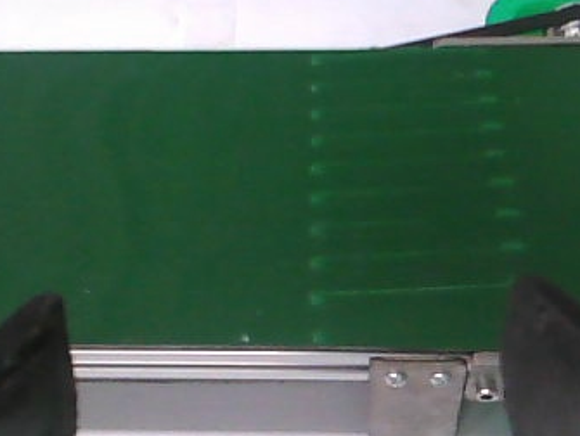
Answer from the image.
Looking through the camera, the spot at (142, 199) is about 0.34m away.
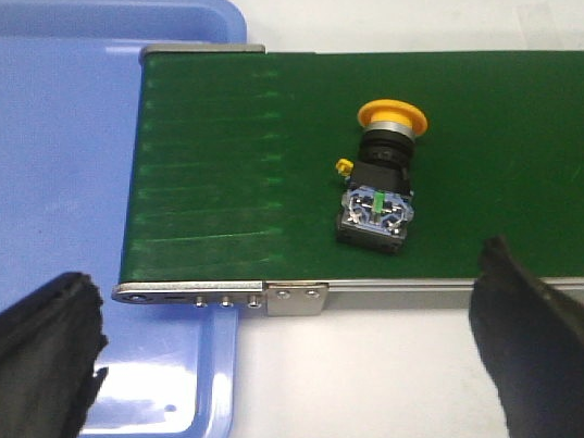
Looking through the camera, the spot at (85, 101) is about 0.39m away.
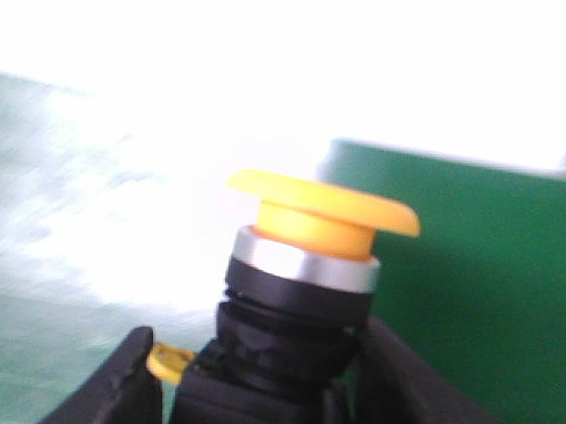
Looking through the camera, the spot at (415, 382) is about 0.09m away.
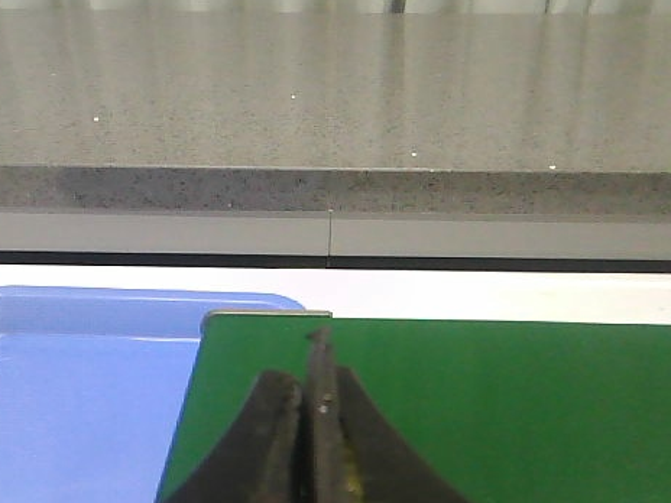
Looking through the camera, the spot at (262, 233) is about 0.60m away.
